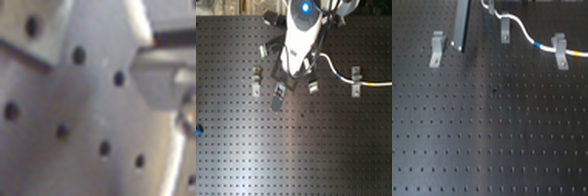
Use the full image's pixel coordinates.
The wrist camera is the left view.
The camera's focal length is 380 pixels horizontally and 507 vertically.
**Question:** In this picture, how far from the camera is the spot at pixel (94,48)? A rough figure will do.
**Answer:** 16 cm

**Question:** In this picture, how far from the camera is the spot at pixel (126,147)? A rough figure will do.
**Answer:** 18 cm

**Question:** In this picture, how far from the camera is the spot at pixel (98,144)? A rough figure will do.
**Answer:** 17 cm

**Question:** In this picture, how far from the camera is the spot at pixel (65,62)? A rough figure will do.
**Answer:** 15 cm

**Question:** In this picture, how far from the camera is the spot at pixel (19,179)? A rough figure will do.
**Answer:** 14 cm

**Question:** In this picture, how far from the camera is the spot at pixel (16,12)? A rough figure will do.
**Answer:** 13 cm

